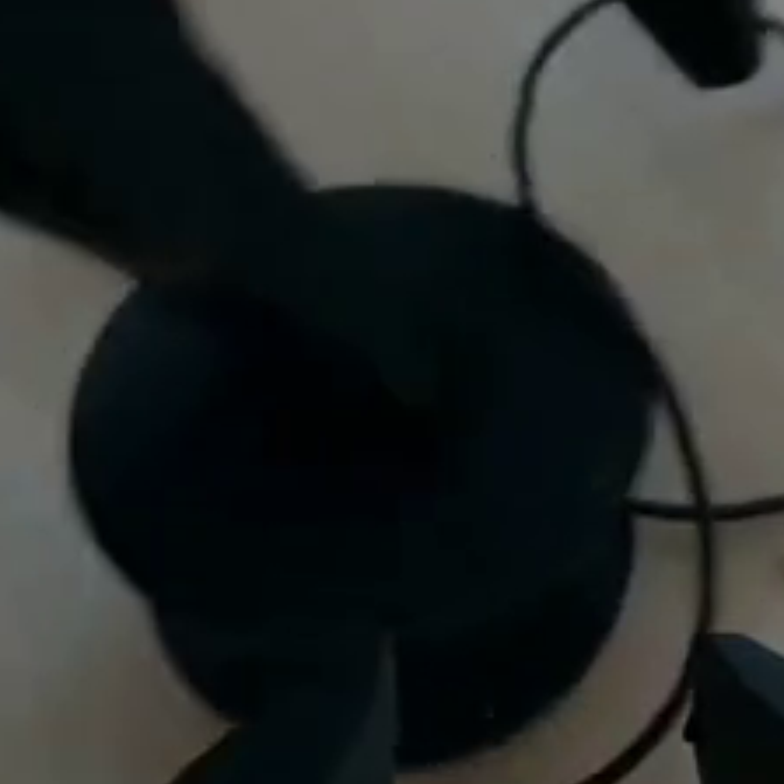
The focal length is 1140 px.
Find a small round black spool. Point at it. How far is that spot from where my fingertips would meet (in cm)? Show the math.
Where the fingertips would meet: pixel (550, 677), depth ≈ 10.9 cm
Small round black spool: pixel (309, 512), depth ≈ 12.3 cm
Forward = object depth - fingertip depth = 12.3 - 10.9 = 1.4 cm
Right of the fingertips ≈ -2.5 cm
Down from the fingertips ≈ -1.5 cm
Straight-line distance = √(forward² + right² + down²) = √(1.4² + (-2.5)² + (-1.5)²) = 3.2 cm
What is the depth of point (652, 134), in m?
0.200
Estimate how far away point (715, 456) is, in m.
0.164
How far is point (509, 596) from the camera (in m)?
0.116
